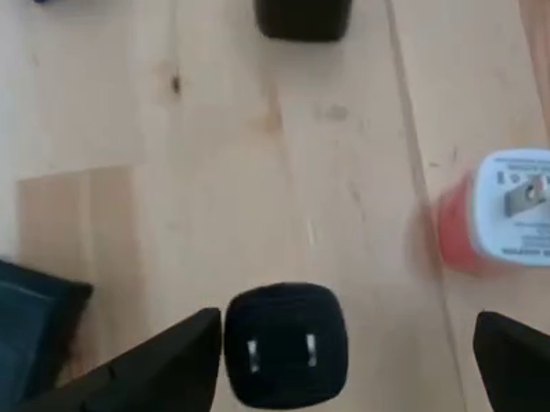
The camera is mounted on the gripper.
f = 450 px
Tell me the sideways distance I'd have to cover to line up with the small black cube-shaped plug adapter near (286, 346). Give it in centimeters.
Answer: 1.6 cm left to line up with the small black cube-shaped plug adapter near (286, 346).
